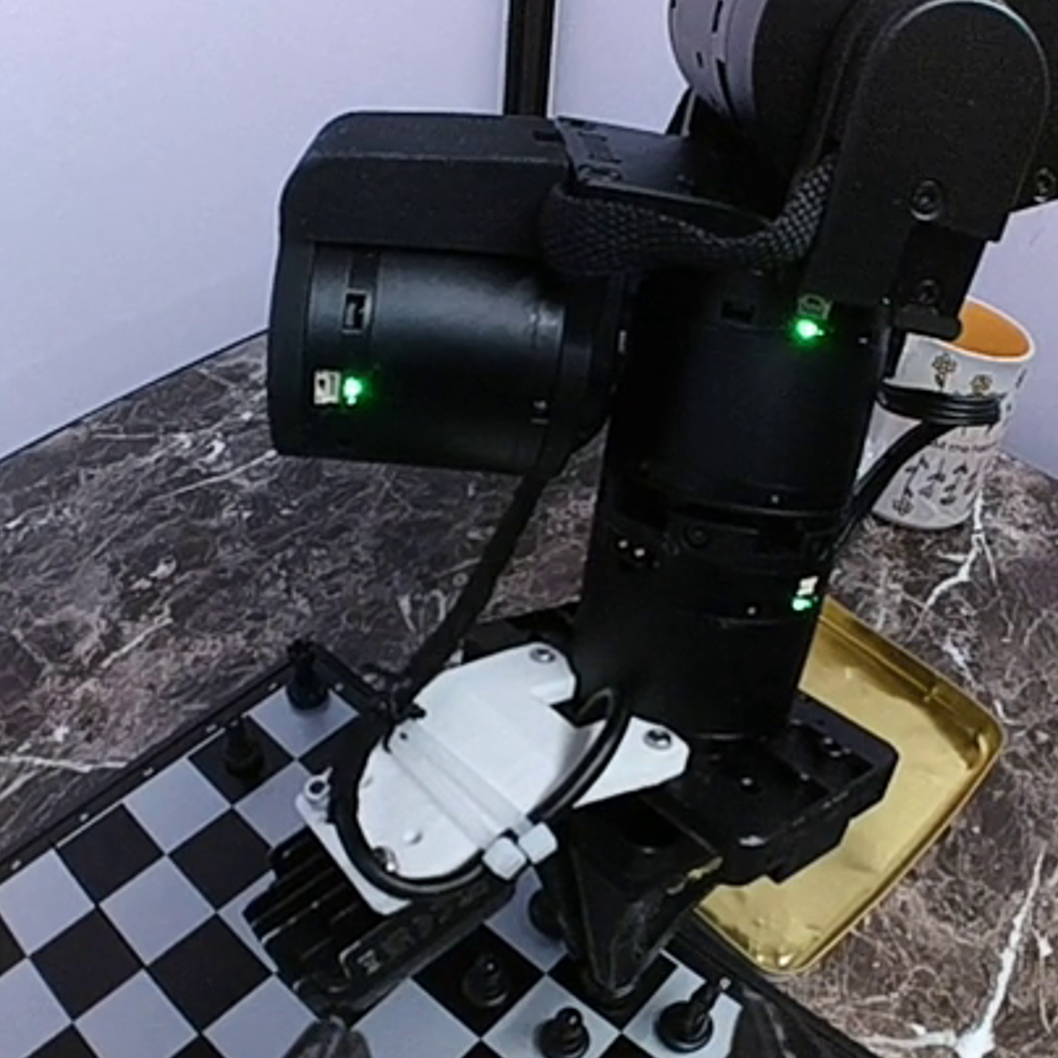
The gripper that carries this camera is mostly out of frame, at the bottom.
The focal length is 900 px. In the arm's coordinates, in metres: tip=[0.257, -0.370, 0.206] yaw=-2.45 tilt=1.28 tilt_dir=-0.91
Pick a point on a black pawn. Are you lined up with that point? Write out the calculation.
Black pawn: pixel (564, 1040)
Going straight down, the gripper lands: below the image
Gap right in the image ~ 0.017 m
Gap up in the image ~ 0.064 m
Image right, in the arm's axes = (cos(yaw), sin(yaw)) = (cos(-2.45), sin(-2.45)) = (-0.770, -0.638)
Image up, in the arm's axes = (-sin(yaw), cos(yaw)) = (0.638, -0.770)
Move = gap right * image right + gap up * image up = 0.017 * (-0.770, -0.638) + 0.064 * (0.638, -0.770) = (0.028, -0.060) m
Target = tip + move = (0.257, -0.370) + (0.028, -0.060) = (0.285, -0.430) m
Distance to move = sqrt(0.028**2 + (-0.060)**2) = 0.066 m
Lined up (within 0.02 m)? 0.066 >= 0.02, so no
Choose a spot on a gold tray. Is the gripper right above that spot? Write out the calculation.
Gold tray: pixel (792, 923)
Going straight down, the gripper lands: below the image
Gap right in the image ~ 0.103 m
Gap up in the image ~ 0.116 m
Image right, in the arm's axes = (cos(yaw), sin(yaw)) = (cos(-2.45), sin(-2.45)) = (-0.770, -0.638)
Image up, in the arm's axes = (-sin(yaw), cos(yaw)) = (0.638, -0.770)
Move = gap right * image right + gap up * image up = 0.103 * (-0.770, -0.638) + 0.116 * (0.638, -0.770) = (-0.005, -0.155) m
Target = tip + move = (0.257, -0.370) + (-0.005, -0.155) = (0.252, -0.525) m
Distance to move = sqrt((-0.005)**2 + (-0.155)**2) = 0.155 m
Lined up (within 0.02 m)? 0.155 >= 0.02, so no
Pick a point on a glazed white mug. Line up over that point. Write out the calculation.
Glazed white mug: pixel (936, 485)
Going straight down, the gripper lands: below the image
Gap right in the image ~ 0.231 m
Gap up in the image ~ 0.351 m
Image right, in the arm's axes = (cos(yaw), sin(yaw)) = (cos(-2.45), sin(-2.45)) = (-0.770, -0.638)
Image up, in the arm's axes = (-sin(yaw), cos(yaw)) = (0.638, -0.770)
Move = gap right * image right + gap up * image up = 0.231 * (-0.770, -0.638) + 0.351 * (0.638, -0.770) = (0.046, -0.418) m
Target = tip + move = (0.257, -0.370) + (0.046, -0.418) = (0.303, -0.788) m
Distance to move = sqrt(0.046**2 + (-0.418)**2) = 0.421 m
Already lined up (within 0.02 m)? 0.421 >= 0.02, so no
